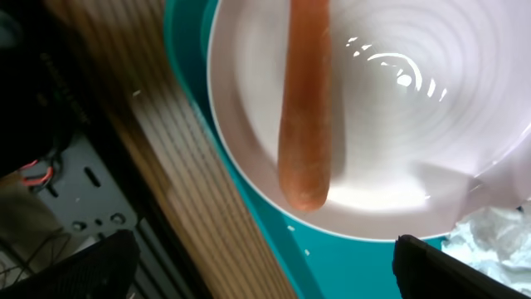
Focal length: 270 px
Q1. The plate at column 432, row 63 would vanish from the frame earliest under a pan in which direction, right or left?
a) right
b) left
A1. b) left

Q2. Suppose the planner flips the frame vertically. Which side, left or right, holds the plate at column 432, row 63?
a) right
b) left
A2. a) right

